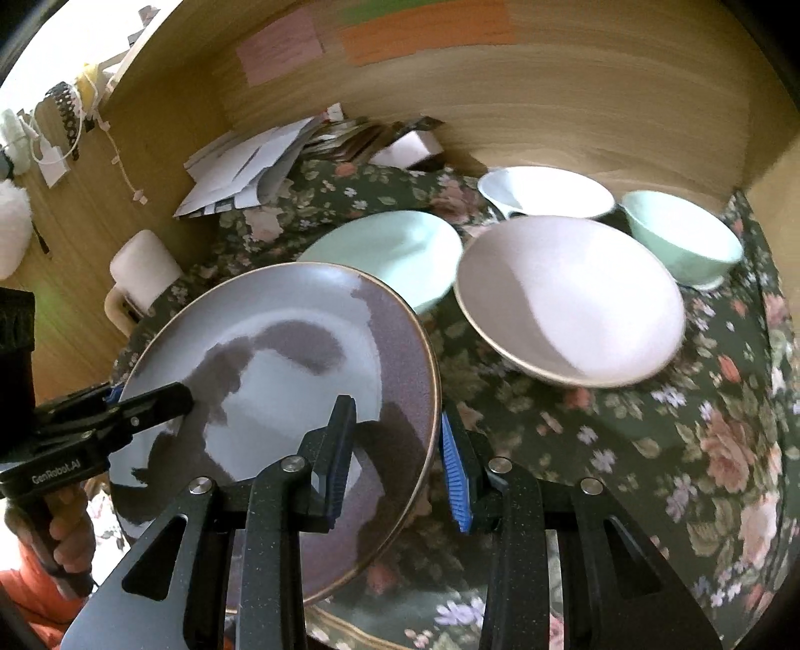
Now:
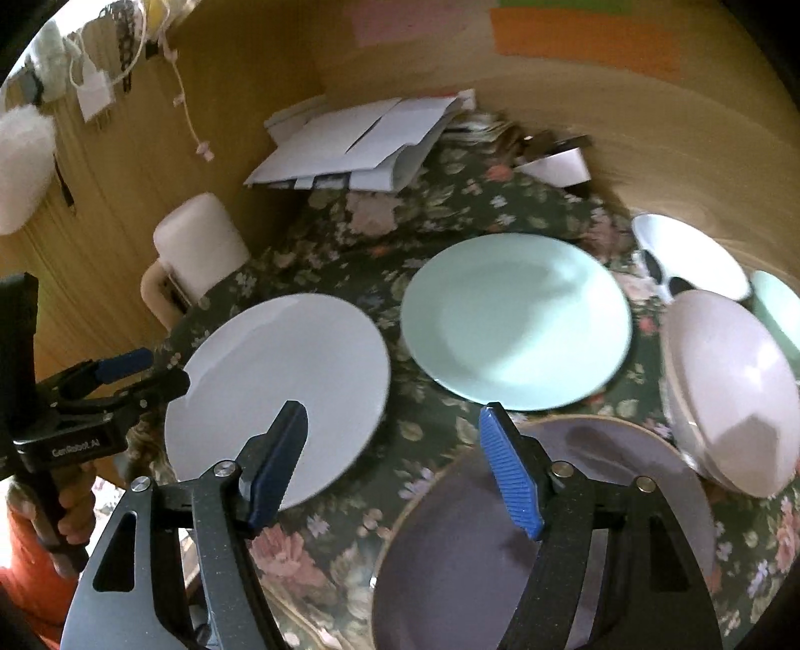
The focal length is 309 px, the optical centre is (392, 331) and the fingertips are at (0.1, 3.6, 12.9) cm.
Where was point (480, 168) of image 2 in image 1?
[330, 169]
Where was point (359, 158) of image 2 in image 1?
[240, 184]
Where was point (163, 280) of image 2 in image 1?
[121, 301]
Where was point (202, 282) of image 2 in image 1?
[148, 297]
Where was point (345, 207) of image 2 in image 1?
[245, 222]
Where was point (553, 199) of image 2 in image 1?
[396, 178]
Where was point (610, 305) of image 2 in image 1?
[448, 251]
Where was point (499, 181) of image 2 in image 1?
[347, 176]
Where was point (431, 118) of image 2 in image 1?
[288, 140]
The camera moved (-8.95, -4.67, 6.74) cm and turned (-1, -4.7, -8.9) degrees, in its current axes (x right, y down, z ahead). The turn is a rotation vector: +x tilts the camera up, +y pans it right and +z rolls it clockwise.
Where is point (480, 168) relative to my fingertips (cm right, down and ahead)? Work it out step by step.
In image 1: (330, 169)
Lens distortion: too large to triangulate
Estimated depth ≈ 22.8 cm
Right of the camera ≈ 7.5 cm
Down from the camera ≈ -13.8 cm
From the fingertips = (right, down, depth) - fingertips = (7.5, -13.8, 22.8) - (0.1, 3.6, 12.9) = (7.4, -17.4, 9.9) cm
Between the fingers? no
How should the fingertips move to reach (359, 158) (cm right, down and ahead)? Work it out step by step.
In image 1: (240, 184)
Lens distortion: too large to triangulate
Estimated depth ≈ 20.9 cm
Right of the camera ≈ -2.5 cm
Down from the camera ≈ -13.2 cm
From the fingertips = (right, down, depth) - fingertips = (-2.5, -13.2, 20.9) - (0.1, 3.6, 12.9) = (-2.6, -16.8, 8.0) cm
Between the fingers? no
